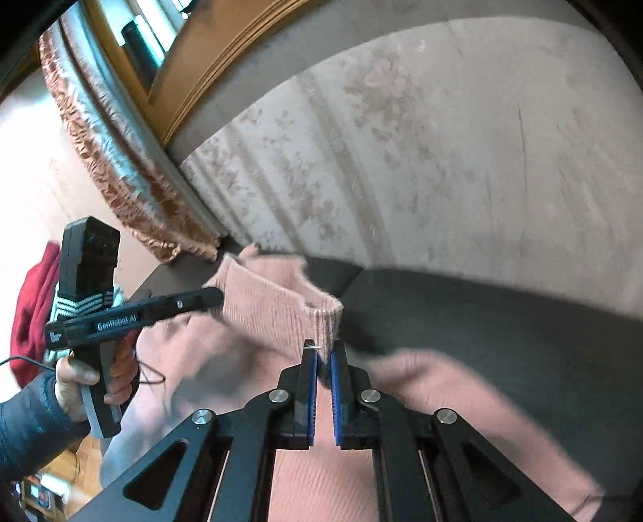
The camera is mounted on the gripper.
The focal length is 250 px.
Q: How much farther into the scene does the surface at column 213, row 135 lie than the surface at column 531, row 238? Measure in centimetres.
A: 16.9 cm
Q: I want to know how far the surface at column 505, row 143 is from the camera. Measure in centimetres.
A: 13.6 cm
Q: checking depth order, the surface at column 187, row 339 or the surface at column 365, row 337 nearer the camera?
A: the surface at column 365, row 337
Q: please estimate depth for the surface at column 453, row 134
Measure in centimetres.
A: 16.3 cm
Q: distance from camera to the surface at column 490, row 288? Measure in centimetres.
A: 20.7 cm
